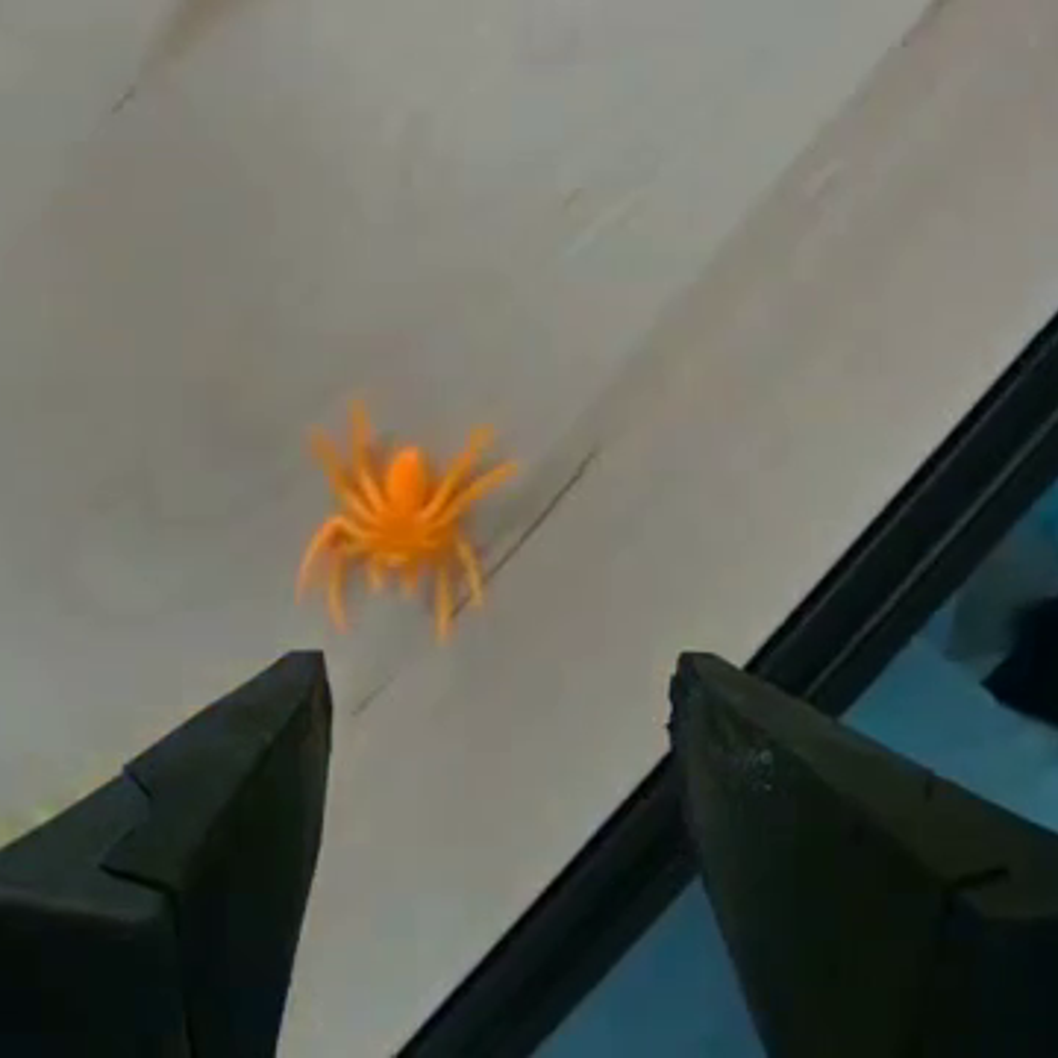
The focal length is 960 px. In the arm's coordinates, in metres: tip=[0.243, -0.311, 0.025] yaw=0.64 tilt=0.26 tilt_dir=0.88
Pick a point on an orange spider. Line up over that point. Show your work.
Orange spider: pixel (401, 524)
Going straight down, the gripper lands at: (435, 603)
Gap right in the picture ≈ -0.005 m
Gap up in the picture ≈ 0.013 m
Picture right, in the arm's axes = (cos(yaw), sin(yaw)) = (cos(0.64), sin(0.64)) = (0.802, 0.597)
Picture up, in the arm's axes = (-sin(yaw), cos(yaw)) = (-0.597, 0.802)
Move = gap right * picture right + gap up * picture up = -0.005 * (0.802, 0.597) + 0.013 * (-0.597, 0.802) = (-0.012, 0.007) m
Target = tip + move = (0.243, -0.311) + (-0.012, 0.007) = (0.231, -0.304) m
Length of the move = sqrt((-0.012)^2 + 0.007^2) = 0.014 m
Lined up before the move (within 0.02 m)? 0.014 < 0.02, so yes
